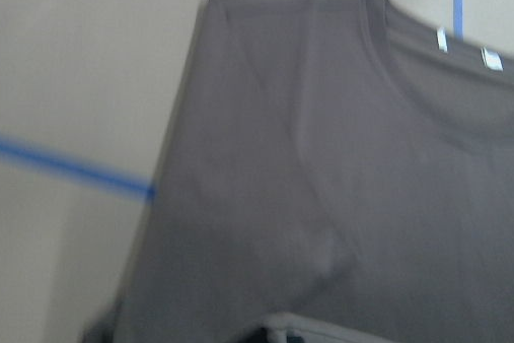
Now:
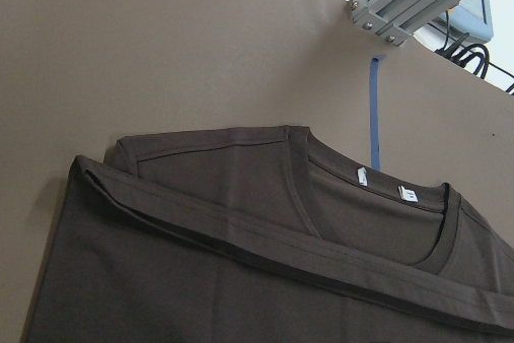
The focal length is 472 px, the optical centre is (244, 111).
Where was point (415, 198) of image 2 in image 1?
[500, 67]
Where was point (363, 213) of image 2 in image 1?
[443, 75]
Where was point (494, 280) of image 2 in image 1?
out of view
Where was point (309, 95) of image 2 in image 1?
out of view
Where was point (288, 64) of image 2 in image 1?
out of view
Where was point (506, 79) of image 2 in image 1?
out of view
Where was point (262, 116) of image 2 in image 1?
out of view
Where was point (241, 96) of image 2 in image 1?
out of view
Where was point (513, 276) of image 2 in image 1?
out of view
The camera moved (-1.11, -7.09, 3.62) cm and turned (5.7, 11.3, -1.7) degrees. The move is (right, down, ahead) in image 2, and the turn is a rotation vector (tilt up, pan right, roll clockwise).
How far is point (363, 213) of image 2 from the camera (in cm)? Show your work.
In image 1: (443, 75)
Lens distortion: small
Corrected for the turn = (443, 75) rotated by (-5.7, -11.3, 1.7) degrees = (340, 127)
Disparity in y = 127 - 213 = -86 px
Pixels from centre = 127 - 111 = 16 px
Depth = (focal length × move down - pixels from centre × move ahead) / disparity = (472 × (-7.09) - 16 × 3.62) / (-86) = (-3346.48 - 57.92) / (-86) = -3404.4 / (-86) = 39.6 cm
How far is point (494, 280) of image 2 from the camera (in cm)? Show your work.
In image 1: out of view, so can't triangulate
Estimated depth ≈ 44.3 cm
